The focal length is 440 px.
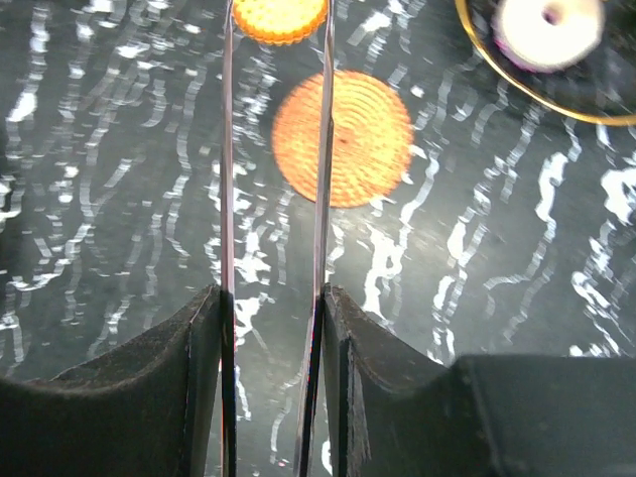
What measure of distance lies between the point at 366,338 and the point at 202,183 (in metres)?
0.282

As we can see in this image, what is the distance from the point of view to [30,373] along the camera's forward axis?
34.2cm

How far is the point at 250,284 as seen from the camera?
1.130ft

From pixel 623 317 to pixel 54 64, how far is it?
49.6 centimetres

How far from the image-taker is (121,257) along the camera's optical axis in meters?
0.345

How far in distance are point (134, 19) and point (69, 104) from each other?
0.088m

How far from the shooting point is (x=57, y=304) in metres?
0.344

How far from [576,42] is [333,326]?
31.9 cm

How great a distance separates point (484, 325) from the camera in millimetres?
343

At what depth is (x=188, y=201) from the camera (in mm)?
347

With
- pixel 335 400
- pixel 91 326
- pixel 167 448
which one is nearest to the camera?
pixel 167 448

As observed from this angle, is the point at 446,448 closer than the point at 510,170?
Yes

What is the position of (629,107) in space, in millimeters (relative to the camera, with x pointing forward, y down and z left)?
(347, -101, -239)

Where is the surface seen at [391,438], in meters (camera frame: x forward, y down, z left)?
(0.057, 0.026, -0.009)

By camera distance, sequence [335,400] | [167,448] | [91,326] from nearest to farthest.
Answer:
[167,448], [335,400], [91,326]

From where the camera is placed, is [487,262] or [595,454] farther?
[487,262]

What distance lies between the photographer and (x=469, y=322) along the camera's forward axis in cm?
34.3

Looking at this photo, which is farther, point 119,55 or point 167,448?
point 119,55

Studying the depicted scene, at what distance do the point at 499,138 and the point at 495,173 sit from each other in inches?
1.10

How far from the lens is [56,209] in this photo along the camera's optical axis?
1.136 feet

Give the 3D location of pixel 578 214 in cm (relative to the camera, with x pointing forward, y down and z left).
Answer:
(34.6, -1.9, -20.0)

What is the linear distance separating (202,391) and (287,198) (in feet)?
0.826

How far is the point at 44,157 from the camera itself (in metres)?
0.348
